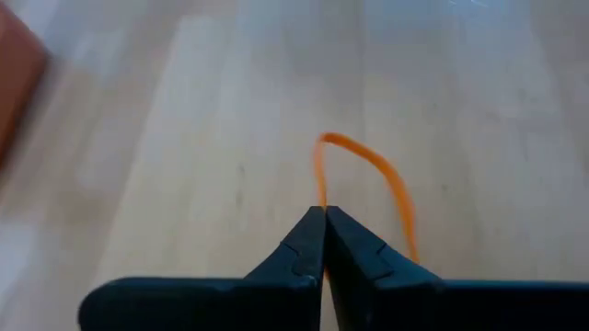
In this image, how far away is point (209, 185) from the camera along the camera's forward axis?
0.163 metres

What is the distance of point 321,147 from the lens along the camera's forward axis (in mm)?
159

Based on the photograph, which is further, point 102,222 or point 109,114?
point 109,114

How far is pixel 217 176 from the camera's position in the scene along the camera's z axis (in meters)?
0.164

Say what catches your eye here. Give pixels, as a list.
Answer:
- orange rubber band (369, 170)

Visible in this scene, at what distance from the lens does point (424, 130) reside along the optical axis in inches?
5.95

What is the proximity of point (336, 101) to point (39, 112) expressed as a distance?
0.217 metres

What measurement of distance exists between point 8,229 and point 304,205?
180mm

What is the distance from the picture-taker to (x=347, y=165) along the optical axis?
0.151 m

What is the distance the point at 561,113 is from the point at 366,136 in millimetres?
91

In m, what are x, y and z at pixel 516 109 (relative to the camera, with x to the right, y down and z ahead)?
(0.108, -0.029, 0.146)

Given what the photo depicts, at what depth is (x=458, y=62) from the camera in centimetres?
16.4

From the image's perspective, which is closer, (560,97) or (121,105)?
(560,97)

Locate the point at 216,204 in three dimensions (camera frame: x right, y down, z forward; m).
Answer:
(-0.042, 0.019, 0.157)

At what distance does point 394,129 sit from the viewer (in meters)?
0.155

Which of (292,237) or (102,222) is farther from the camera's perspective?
(102,222)

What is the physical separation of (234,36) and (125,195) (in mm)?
127

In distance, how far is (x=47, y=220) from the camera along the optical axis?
0.574ft
